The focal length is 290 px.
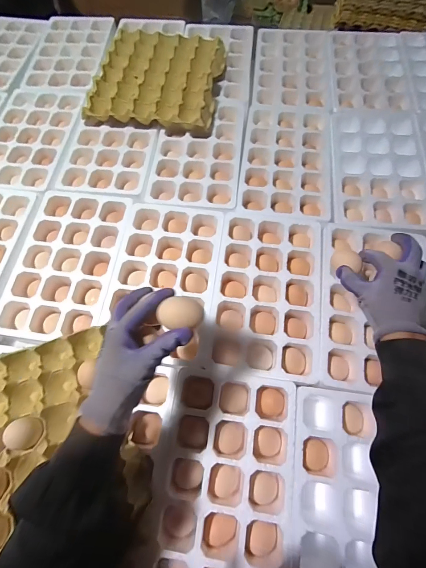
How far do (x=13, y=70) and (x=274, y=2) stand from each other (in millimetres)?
1784

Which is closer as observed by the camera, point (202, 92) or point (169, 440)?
point (169, 440)

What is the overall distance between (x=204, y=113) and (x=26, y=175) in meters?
0.411

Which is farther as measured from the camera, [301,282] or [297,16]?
[297,16]

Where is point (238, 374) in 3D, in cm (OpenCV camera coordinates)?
(4.0, 14.2, 46.1)

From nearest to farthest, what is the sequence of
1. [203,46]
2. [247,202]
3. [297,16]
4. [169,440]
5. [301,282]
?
1. [169,440]
2. [301,282]
3. [247,202]
4. [203,46]
5. [297,16]

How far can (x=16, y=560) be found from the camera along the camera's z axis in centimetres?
24.9

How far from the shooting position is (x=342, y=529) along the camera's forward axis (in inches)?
15.31

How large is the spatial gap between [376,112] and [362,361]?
1.927 feet

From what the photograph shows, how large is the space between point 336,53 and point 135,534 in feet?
3.625

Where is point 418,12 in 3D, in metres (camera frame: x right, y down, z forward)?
(0.651, -0.859, 0.922)

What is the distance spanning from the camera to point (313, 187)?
61.3 cm

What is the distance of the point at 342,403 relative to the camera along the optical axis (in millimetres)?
443

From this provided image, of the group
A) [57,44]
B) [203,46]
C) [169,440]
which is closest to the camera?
[169,440]

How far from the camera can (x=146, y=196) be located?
1.970 feet

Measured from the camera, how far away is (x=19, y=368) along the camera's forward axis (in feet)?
1.533

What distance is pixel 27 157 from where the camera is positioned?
0.660m

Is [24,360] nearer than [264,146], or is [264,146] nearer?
[24,360]

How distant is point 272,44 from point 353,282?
0.763 metres

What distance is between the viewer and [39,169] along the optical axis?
2.133 ft

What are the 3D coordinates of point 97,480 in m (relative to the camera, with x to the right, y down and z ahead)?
(-0.108, 0.185, 0.279)

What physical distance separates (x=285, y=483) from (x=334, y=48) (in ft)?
3.330

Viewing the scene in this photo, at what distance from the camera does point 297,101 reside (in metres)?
0.706
